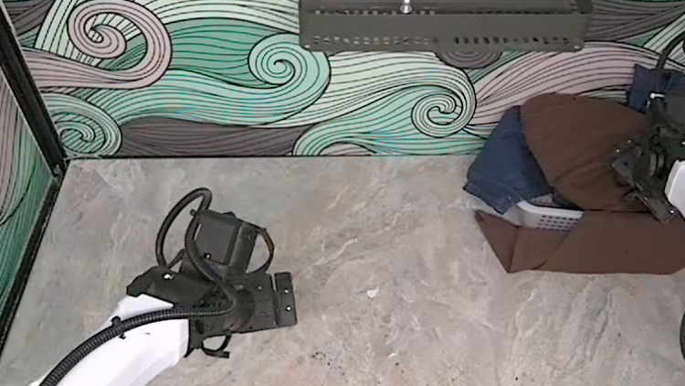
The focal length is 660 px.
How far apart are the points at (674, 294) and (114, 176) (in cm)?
98.3
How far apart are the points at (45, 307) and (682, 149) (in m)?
0.930
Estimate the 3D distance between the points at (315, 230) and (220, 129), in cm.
28.5
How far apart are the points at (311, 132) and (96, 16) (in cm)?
41.7
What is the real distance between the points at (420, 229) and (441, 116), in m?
0.231
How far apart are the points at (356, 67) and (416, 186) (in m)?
0.239
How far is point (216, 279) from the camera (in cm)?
67.0
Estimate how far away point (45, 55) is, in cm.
111.8
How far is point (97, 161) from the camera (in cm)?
125.7
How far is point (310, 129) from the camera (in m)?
1.247
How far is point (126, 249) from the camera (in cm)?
111.2
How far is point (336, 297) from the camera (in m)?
1.055
